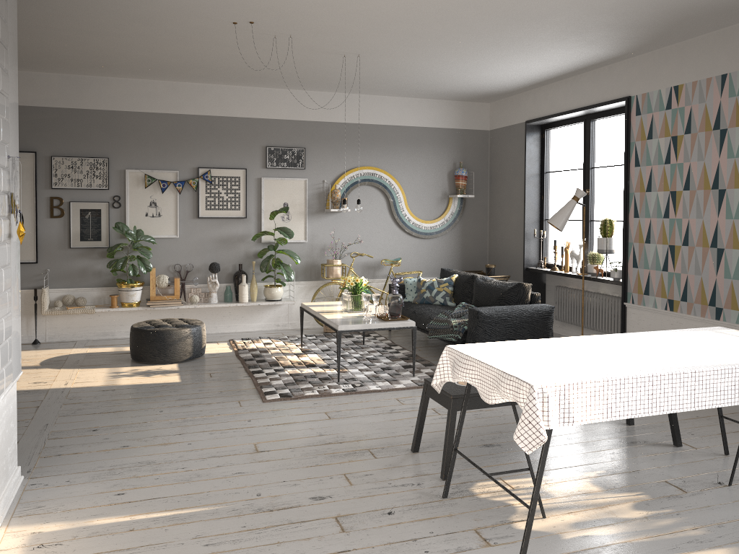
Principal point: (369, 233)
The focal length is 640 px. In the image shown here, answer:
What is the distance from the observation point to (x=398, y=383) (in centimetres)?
544

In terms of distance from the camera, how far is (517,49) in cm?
595

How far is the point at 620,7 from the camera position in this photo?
15.5 feet

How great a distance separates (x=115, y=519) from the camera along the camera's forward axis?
304 cm

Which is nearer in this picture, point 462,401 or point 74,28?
point 462,401

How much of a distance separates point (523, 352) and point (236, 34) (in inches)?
149

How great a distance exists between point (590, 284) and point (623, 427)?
3074 millimetres

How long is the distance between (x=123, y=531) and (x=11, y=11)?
8.63 ft

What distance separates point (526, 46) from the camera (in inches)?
230

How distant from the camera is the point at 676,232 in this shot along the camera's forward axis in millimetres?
5717

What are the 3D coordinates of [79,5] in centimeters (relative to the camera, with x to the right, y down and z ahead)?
(-215, -170, 475)

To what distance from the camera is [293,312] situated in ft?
26.4

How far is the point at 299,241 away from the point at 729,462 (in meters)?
5.36

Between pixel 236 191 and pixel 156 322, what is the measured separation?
2.01 m

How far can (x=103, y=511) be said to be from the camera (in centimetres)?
313

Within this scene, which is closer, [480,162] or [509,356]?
[509,356]

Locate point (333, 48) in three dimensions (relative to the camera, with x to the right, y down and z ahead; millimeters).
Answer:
(-340, -1724, 5957)

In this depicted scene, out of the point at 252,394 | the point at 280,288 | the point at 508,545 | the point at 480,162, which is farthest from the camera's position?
the point at 480,162

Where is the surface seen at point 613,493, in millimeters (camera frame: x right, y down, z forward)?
(1281, 1370, 3358)

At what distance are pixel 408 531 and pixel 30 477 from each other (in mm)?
2132

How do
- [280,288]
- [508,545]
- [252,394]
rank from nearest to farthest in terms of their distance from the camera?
[508,545] < [252,394] < [280,288]

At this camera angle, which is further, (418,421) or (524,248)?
(524,248)

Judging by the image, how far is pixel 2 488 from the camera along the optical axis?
123 inches
